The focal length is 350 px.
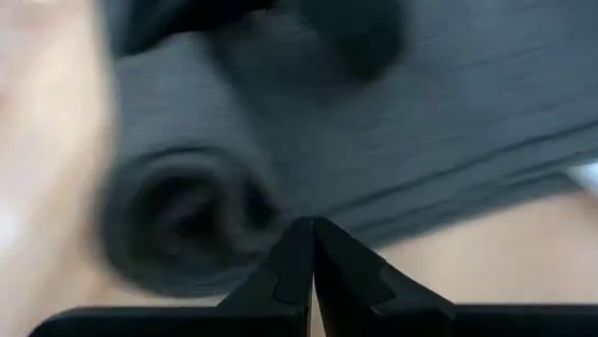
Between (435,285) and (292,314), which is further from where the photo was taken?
(435,285)

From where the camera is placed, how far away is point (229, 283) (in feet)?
0.450

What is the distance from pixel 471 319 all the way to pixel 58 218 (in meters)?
0.168

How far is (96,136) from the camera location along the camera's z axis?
16.8 centimetres

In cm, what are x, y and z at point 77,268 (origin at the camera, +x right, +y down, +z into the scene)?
(-9.1, 4.1, 13.8)

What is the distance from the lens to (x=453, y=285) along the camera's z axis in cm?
13.4

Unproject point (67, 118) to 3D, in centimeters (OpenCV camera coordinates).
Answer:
(-11.9, -2.5, 17.3)

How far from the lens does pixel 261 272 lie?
0.068 meters

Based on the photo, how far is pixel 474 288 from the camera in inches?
5.26

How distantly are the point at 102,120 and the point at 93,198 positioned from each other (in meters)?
0.044

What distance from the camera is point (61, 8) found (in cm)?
21.3

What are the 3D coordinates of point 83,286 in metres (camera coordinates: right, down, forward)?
(-0.087, 0.048, 0.135)

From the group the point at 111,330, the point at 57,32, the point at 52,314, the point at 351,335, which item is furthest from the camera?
the point at 57,32

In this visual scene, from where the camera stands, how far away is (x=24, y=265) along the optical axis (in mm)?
139

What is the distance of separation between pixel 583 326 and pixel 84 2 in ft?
0.897

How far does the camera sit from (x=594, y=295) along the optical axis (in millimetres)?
131

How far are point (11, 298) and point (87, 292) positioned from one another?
0.031 metres

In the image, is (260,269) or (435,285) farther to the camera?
(435,285)

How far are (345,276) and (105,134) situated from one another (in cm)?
15.0

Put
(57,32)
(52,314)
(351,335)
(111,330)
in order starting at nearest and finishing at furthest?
(111,330) < (351,335) < (52,314) < (57,32)

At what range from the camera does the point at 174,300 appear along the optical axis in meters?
0.134

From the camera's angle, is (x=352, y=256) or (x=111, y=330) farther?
(x=352, y=256)

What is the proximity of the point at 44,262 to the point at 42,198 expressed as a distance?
1.19 inches
